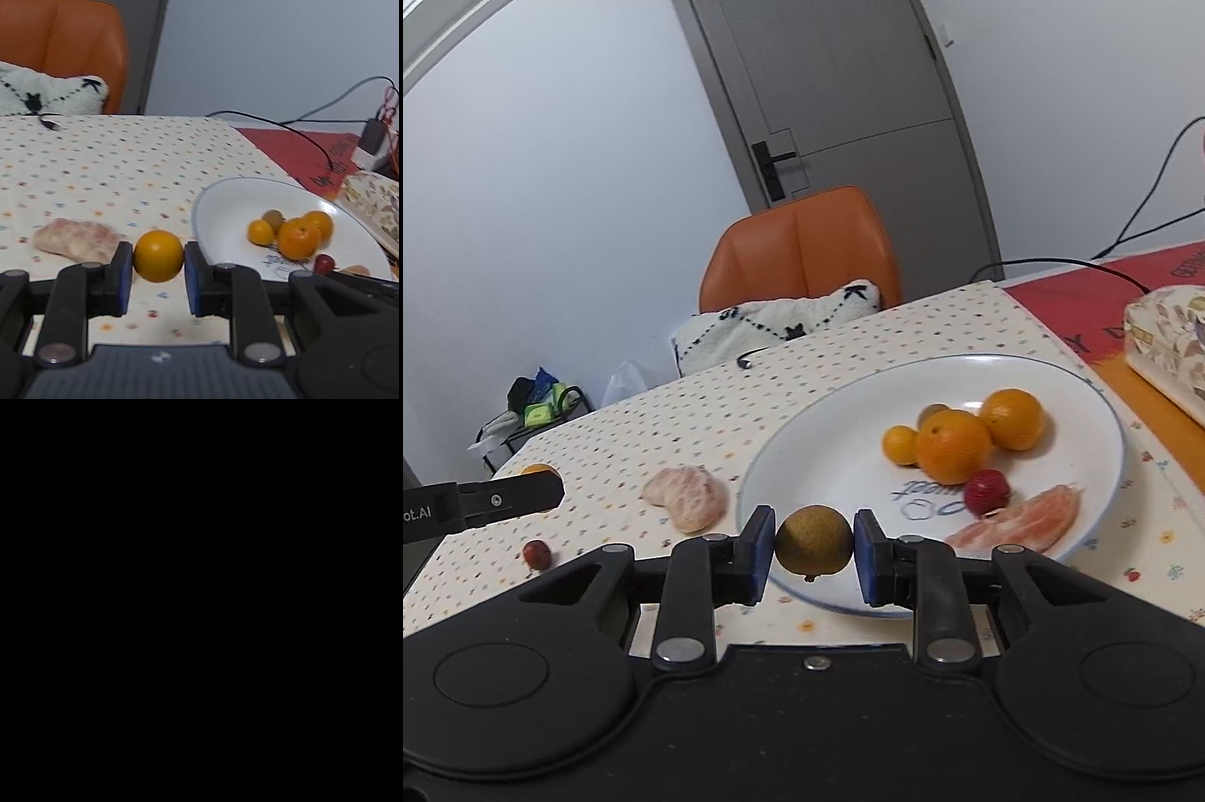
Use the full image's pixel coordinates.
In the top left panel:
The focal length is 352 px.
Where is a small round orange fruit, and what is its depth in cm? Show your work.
Position in the image: (157, 255)
Edge pixels: (158, 229), (158, 283)
Span in the image = 283 - 229 = 54 px
Physical span ~ 2.3 cm
Depth = focal length * physical span / span in the image = 352 * 2.3 / 54 = 15.0 cm
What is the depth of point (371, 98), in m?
0.834
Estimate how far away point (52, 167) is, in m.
0.394
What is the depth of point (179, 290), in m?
0.272
